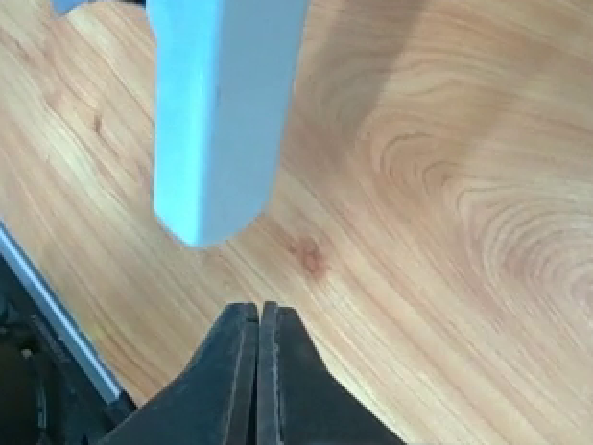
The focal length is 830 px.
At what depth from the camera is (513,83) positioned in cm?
23.2

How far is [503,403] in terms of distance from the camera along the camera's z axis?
240mm

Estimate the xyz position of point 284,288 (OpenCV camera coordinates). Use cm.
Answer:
(-0.4, 2.4, 29.3)

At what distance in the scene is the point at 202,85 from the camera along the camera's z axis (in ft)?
0.553

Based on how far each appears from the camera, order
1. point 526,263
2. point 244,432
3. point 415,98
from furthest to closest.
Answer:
point 415,98, point 526,263, point 244,432

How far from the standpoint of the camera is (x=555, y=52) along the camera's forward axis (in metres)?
0.223

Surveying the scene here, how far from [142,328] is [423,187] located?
0.152m

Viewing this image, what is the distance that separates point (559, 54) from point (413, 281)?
0.261ft

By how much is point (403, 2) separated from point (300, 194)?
0.073m

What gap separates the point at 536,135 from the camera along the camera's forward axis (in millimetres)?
228

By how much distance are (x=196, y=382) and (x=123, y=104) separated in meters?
0.261

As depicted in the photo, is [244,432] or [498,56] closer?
[244,432]

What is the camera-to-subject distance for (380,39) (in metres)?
0.259

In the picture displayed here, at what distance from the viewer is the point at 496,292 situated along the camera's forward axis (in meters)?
0.239

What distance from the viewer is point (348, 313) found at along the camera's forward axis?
0.903ft

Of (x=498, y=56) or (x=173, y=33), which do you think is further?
(x=498, y=56)

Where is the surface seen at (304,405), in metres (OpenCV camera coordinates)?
(0.001, 0.021, 0.095)

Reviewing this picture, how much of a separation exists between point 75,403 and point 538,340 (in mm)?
218

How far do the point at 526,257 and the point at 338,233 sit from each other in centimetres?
6.7

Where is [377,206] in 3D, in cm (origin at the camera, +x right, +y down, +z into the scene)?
(2.5, -0.5, 26.5)

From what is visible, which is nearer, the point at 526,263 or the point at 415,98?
the point at 526,263

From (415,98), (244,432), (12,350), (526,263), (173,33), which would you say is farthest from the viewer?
(12,350)

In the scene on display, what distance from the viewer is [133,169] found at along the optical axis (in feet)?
1.134
